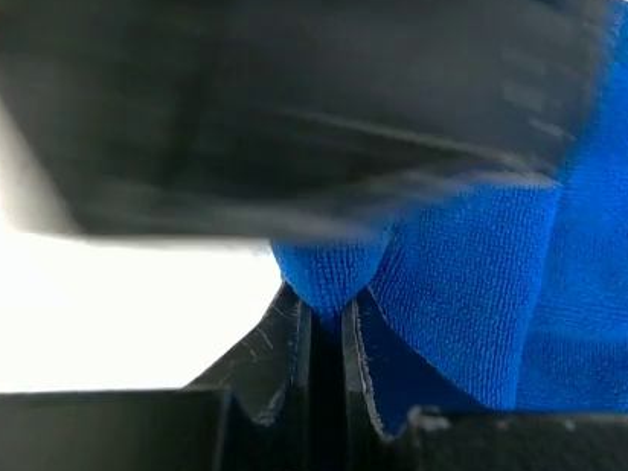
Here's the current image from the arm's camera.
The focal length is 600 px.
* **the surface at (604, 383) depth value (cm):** 15.9
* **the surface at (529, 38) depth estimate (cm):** 7.1
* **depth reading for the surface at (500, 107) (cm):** 7.4
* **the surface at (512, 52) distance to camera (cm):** 7.0
